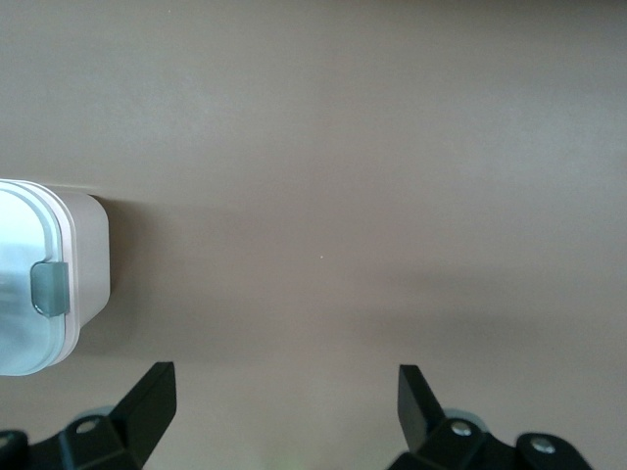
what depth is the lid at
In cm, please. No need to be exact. 43
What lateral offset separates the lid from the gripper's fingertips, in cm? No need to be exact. left 31
